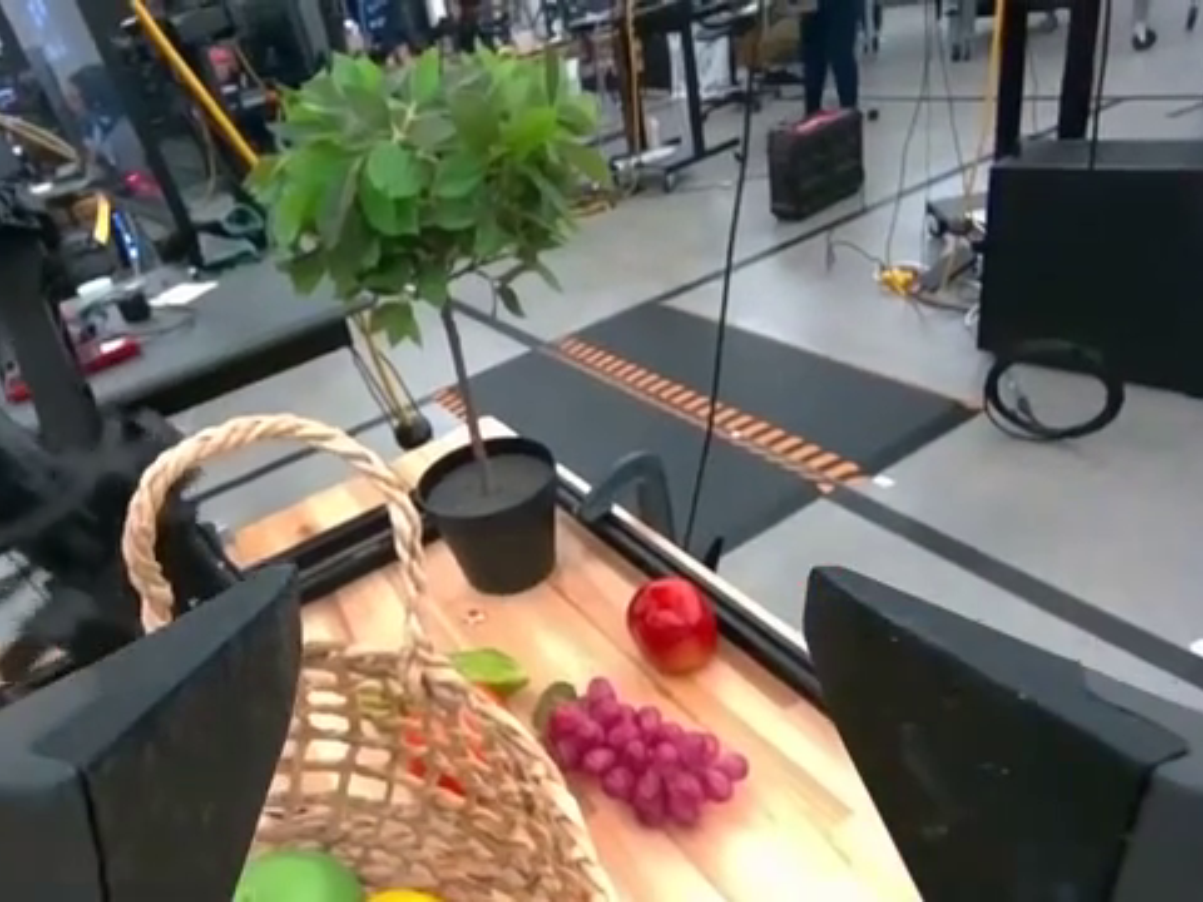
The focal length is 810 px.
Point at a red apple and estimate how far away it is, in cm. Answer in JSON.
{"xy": [672, 622], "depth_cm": 56.9}
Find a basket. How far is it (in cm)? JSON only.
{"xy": [422, 787], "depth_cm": 43.1}
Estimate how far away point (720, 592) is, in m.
0.62
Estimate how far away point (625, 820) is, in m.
0.49
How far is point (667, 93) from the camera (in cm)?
522.6
